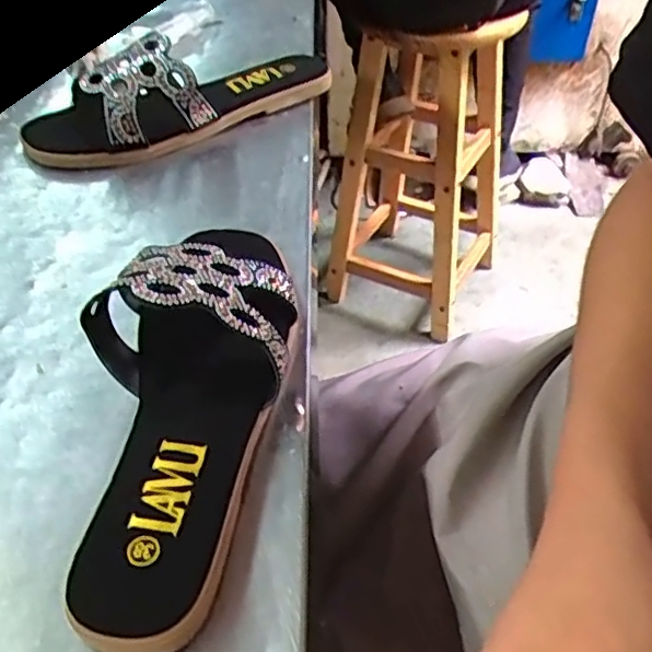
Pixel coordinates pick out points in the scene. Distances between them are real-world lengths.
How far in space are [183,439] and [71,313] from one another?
126mm

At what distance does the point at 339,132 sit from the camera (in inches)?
63.90

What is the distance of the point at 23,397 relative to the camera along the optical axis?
1.139 feet

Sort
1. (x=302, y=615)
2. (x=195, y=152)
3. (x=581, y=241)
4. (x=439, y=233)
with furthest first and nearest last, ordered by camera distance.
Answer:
(x=581, y=241) → (x=439, y=233) → (x=195, y=152) → (x=302, y=615)

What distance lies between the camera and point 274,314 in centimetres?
34.9

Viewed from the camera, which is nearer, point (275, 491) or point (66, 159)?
point (275, 491)

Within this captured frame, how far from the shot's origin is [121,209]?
456 millimetres

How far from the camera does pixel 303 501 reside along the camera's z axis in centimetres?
30.2

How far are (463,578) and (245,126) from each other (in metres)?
0.356

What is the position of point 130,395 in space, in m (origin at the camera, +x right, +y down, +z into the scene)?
(-0.096, 0.034, 0.338)

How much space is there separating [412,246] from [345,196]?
11.58 inches

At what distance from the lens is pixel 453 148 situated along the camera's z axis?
114.3 cm

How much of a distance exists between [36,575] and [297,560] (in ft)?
0.349

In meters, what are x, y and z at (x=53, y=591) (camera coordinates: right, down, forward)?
(-0.110, 0.107, 0.278)

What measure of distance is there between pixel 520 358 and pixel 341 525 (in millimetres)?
160

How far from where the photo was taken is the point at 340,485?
1.545ft

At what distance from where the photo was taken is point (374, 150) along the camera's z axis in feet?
4.140

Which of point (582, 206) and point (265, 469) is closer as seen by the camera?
point (265, 469)

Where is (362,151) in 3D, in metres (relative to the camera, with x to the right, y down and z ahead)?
(0.065, -0.307, 1.215)

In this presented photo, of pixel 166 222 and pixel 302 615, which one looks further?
pixel 166 222

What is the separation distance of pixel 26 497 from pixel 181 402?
79mm

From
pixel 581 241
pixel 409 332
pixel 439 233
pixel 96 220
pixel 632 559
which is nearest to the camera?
pixel 632 559

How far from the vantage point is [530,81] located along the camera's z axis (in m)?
1.590
